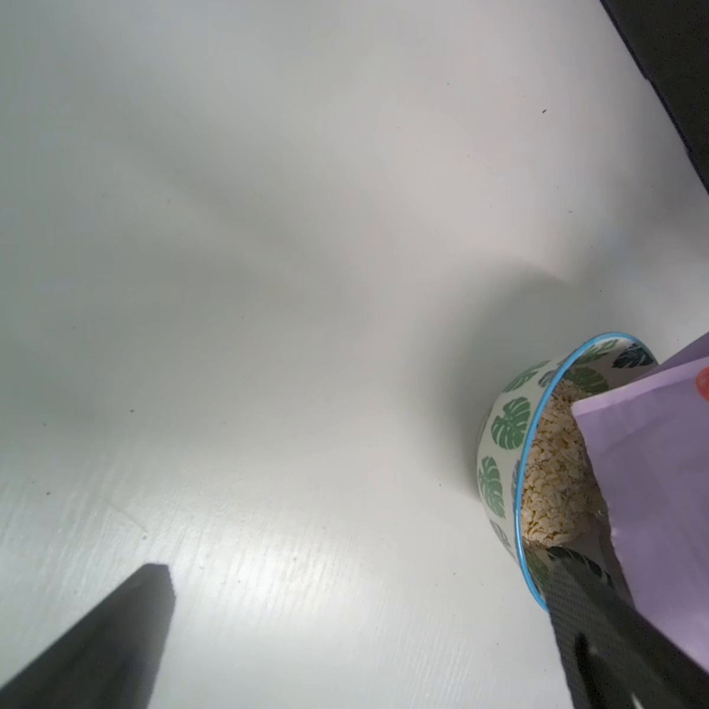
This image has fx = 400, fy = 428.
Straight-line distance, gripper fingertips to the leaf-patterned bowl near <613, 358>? It's 16.0cm.
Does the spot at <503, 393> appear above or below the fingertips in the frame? In the frame, the spot at <503, 393> is above the fingertips.
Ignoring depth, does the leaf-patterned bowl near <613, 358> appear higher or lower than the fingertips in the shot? In the shot, the leaf-patterned bowl near <613, 358> appears higher than the fingertips.
